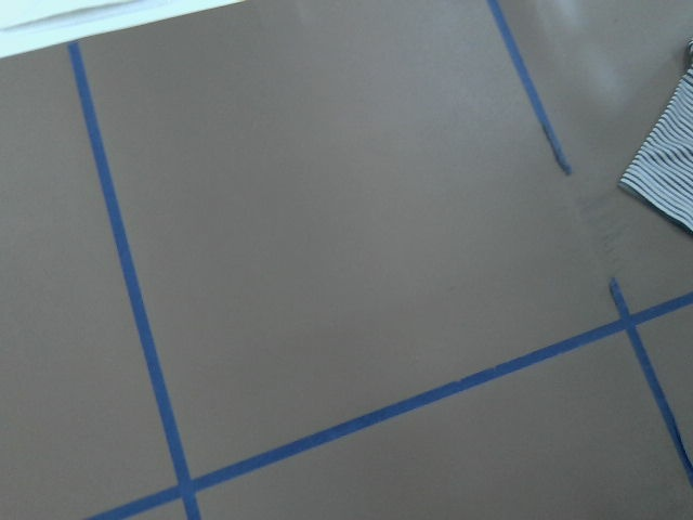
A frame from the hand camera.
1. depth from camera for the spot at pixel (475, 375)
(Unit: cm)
42.9 centimetres
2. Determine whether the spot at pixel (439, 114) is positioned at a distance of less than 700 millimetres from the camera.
yes
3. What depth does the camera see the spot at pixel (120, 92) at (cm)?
45.0 centimetres
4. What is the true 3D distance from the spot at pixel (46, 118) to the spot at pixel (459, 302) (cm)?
39.6 centimetres
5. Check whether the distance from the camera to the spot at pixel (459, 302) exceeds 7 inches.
yes
